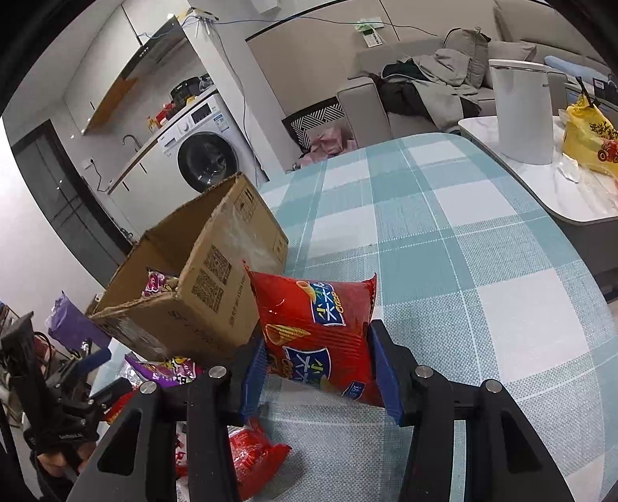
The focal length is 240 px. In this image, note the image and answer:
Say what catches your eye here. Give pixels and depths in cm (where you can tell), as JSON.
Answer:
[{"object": "box", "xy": [198, 282], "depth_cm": 14.4}, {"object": "yellow bag", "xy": [594, 139]}, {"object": "red chips bag", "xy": [315, 329], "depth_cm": 9.7}, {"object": "white appliance", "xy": [523, 110]}, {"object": "checked tablecloth", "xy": [447, 237], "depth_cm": 21.2}]

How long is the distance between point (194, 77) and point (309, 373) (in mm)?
2878

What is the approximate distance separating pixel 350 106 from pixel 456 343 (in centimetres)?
131.0

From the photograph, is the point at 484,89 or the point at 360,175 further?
the point at 484,89

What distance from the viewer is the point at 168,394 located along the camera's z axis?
6.4 cm

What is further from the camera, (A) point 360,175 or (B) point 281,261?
(A) point 360,175

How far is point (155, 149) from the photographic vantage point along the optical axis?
1.862 metres

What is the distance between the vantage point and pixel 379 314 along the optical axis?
187 millimetres

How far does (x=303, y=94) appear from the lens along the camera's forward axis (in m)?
2.207

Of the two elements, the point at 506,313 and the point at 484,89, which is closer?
the point at 506,313

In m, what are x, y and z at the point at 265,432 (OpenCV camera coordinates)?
(-0.035, 0.138, 0.147)

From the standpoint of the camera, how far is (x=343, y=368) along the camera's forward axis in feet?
0.312

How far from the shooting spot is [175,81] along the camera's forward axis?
2001 mm

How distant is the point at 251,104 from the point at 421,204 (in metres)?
1.846

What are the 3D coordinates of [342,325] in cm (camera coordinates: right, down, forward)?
(1.4, 3.1, 9.8)

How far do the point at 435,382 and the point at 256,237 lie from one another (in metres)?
0.201

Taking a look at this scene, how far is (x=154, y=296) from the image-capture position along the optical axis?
5.15 inches

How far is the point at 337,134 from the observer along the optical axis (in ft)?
6.612
